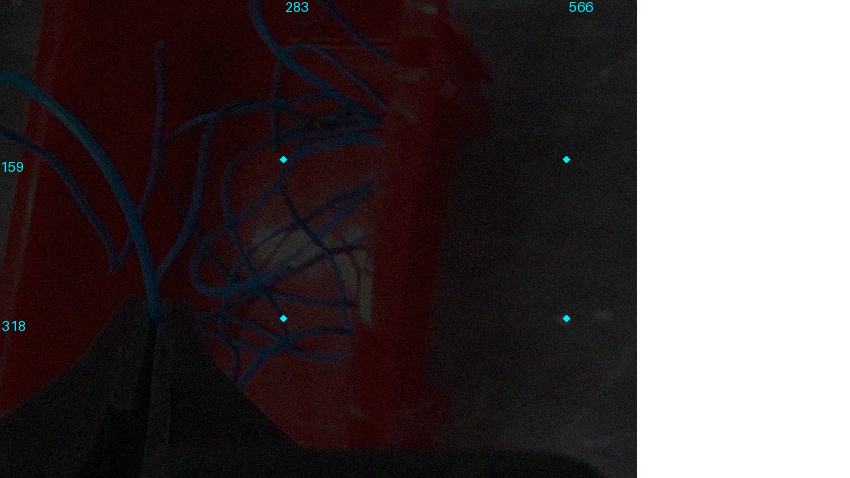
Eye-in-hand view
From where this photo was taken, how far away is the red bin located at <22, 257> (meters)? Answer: Close to 0.221 m.
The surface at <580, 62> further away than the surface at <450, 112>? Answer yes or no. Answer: Yes
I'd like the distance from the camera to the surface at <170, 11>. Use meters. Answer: About 0.248 m.
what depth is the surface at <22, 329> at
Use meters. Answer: Estimated at 0.222 m.
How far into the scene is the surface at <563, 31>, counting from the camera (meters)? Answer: I'd say 0.252 m.
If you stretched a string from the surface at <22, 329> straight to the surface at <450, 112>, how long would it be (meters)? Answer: It comes to 0.135 m.
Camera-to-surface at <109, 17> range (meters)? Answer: 0.237 m.
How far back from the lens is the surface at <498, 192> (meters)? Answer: About 0.254 m.
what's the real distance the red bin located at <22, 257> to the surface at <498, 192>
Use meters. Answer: They're about 0.147 m apart.
